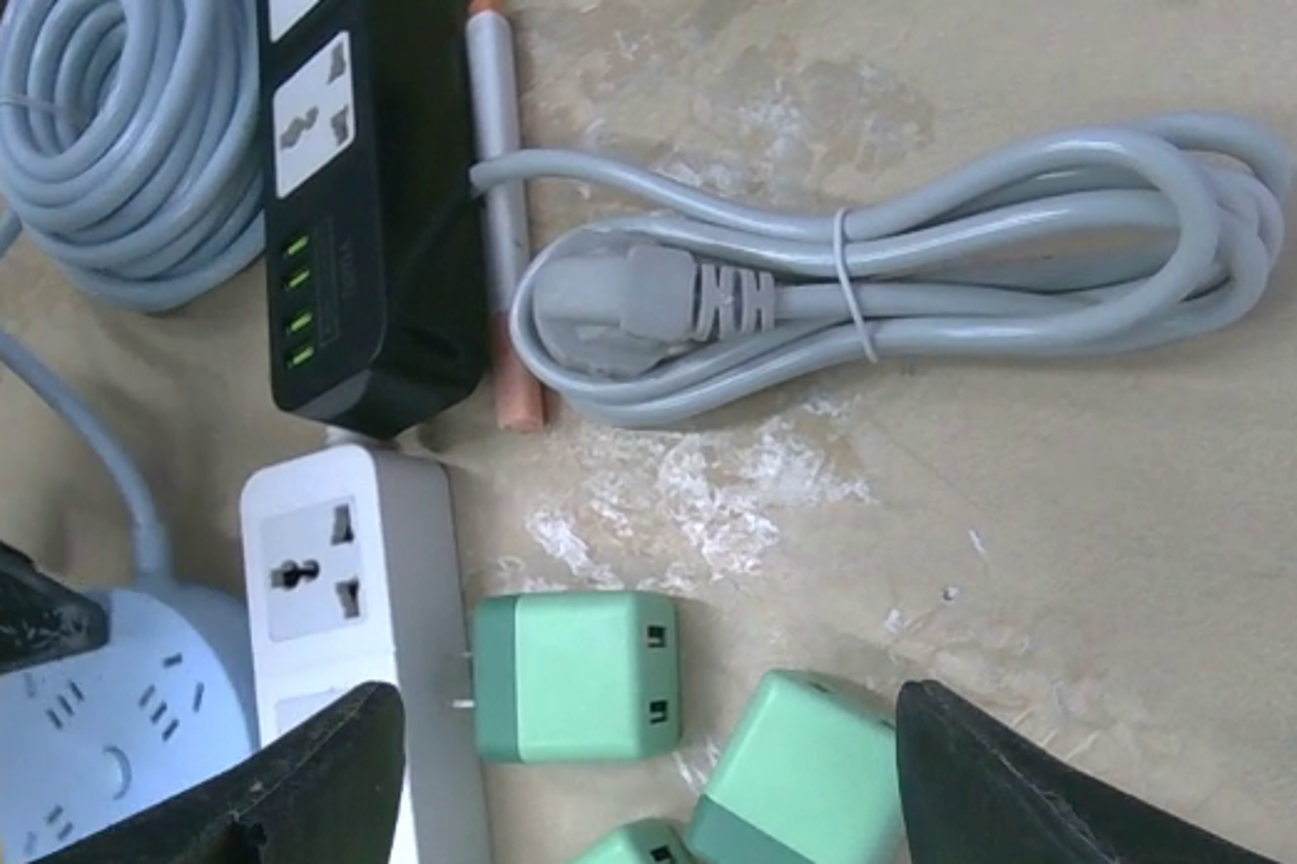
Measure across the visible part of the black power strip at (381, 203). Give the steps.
Actual size ≈ 5.6 cm
Opposite edges: (267, 208), (473, 200)
Apparent size = √((473 - 267)² + (208 - 200)²) = 206 px
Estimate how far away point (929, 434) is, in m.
0.250
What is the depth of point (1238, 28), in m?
0.228
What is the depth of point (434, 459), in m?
0.303
